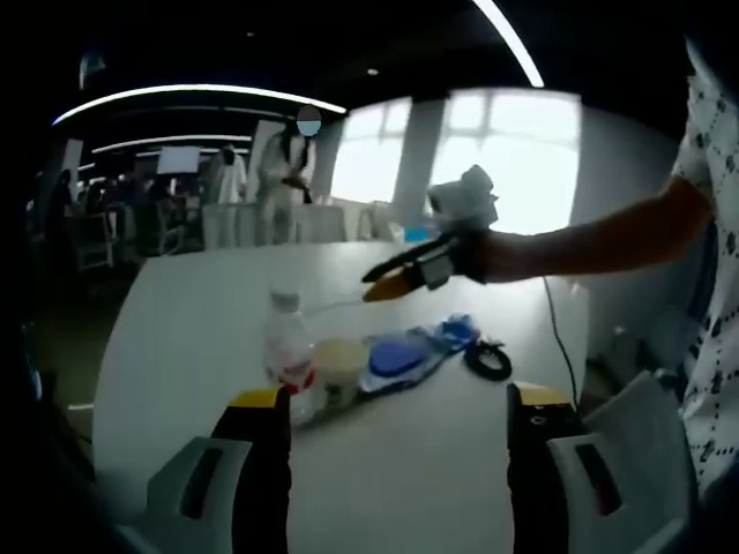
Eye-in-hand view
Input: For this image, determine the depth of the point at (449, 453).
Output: 25 cm.
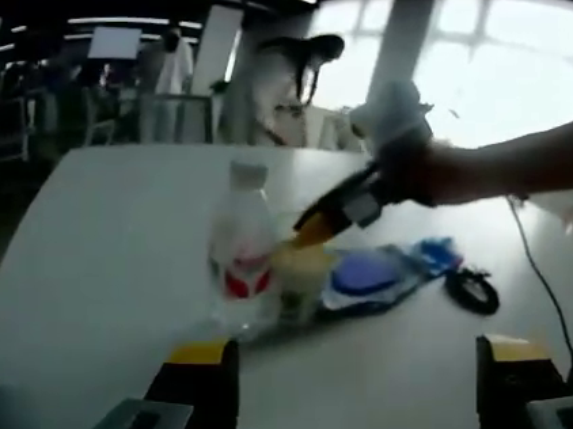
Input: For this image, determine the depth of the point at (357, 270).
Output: 41 cm.
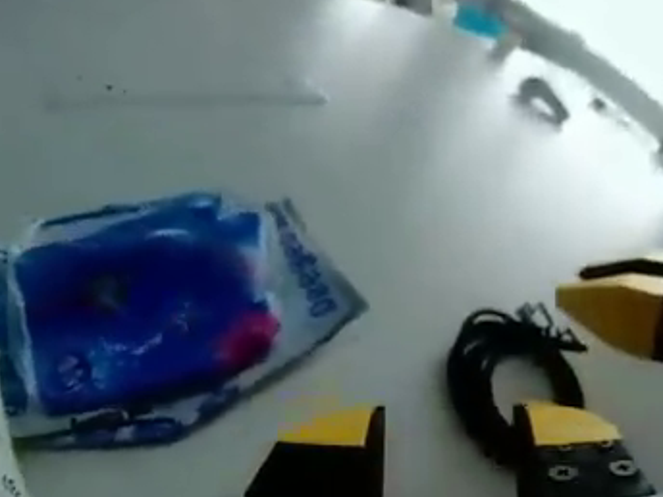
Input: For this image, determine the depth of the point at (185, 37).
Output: 45 cm.
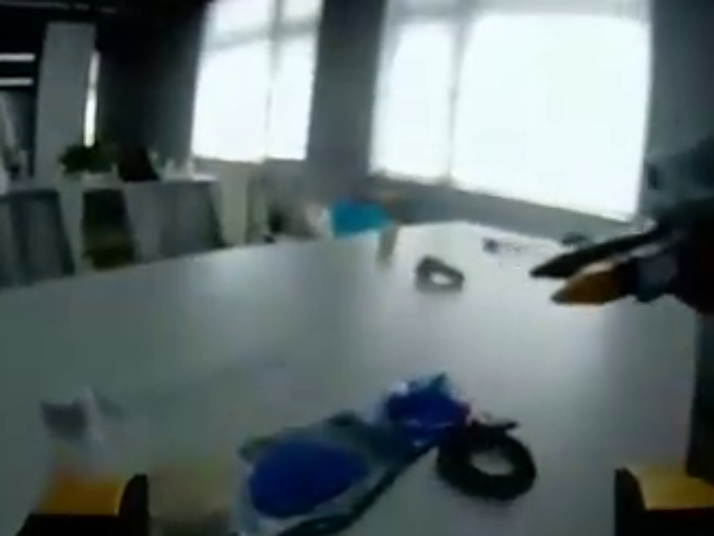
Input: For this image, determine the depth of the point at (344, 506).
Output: 38 cm.
